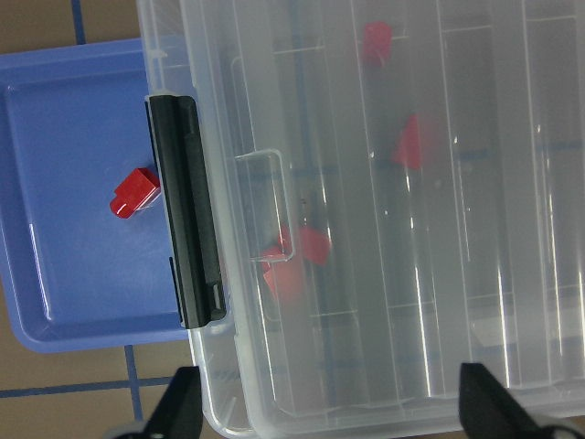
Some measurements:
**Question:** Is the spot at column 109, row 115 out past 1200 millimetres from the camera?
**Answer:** no

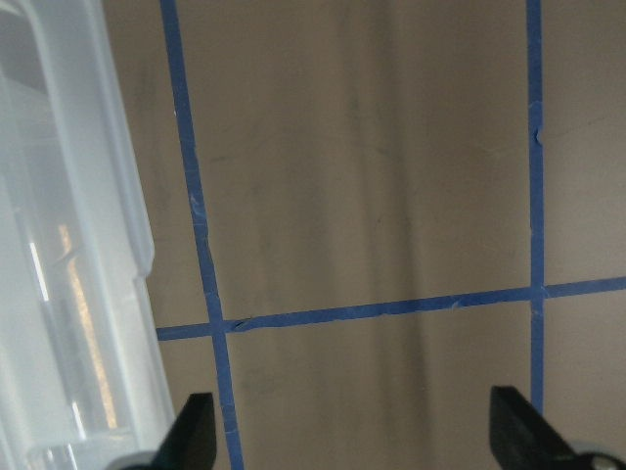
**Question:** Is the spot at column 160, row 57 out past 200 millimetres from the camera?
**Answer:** yes

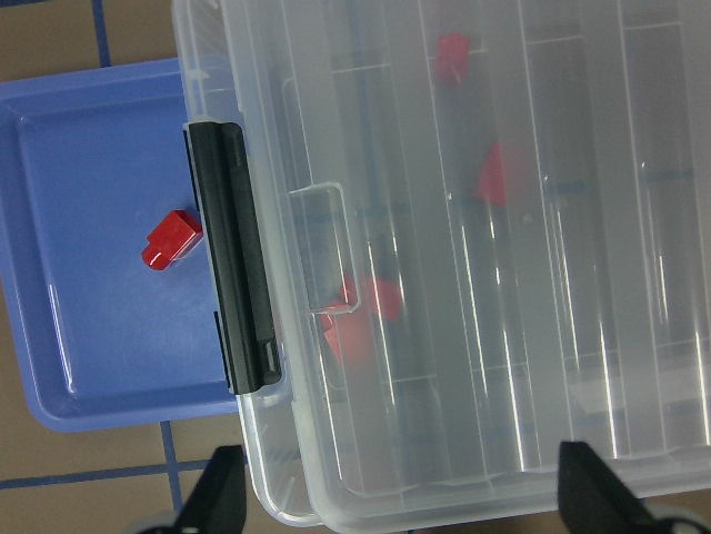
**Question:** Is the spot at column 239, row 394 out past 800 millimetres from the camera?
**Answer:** no

